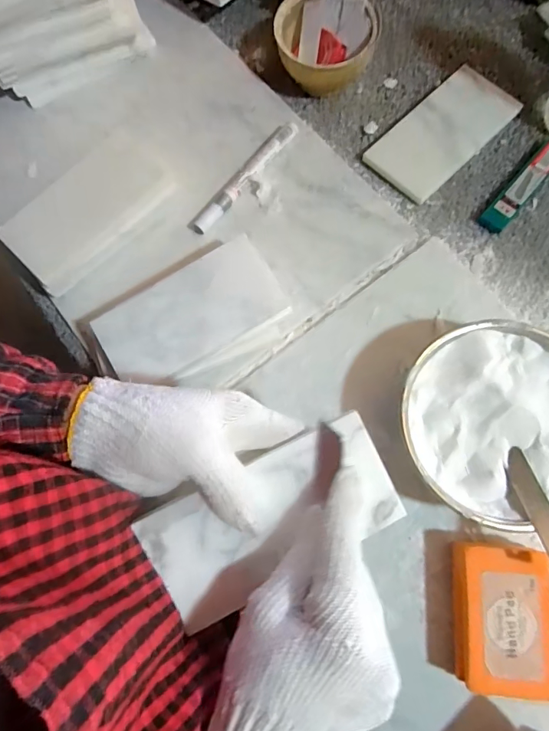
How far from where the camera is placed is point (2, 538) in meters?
0.184

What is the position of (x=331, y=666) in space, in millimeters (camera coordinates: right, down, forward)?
(26, 137, 210)

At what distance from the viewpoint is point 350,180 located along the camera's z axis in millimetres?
455

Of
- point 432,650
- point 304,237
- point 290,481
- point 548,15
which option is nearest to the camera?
point 290,481

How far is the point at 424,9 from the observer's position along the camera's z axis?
19.99 inches

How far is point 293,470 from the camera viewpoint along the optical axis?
0.277 meters

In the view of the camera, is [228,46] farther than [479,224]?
Yes

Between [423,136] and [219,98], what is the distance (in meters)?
0.211

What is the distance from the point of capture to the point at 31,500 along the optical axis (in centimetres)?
19.9

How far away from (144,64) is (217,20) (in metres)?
0.107

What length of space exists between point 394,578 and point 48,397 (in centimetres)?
28.0

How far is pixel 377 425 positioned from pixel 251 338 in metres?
0.127

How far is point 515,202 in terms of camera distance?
431 millimetres

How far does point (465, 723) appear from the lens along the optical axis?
1.092 feet

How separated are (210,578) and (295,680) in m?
0.078

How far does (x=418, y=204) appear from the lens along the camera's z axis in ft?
1.465

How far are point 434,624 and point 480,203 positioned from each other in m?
0.371

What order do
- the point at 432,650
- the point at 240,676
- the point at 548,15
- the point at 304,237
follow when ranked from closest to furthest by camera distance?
the point at 240,676, the point at 432,650, the point at 304,237, the point at 548,15

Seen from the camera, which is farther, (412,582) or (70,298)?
(70,298)

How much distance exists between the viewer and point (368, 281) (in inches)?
16.68

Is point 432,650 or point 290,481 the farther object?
point 432,650

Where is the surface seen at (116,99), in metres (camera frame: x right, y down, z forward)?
(-0.164, -0.275, 0.477)

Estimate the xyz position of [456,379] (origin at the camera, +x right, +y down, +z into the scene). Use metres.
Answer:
(0.136, 0.011, 0.345)
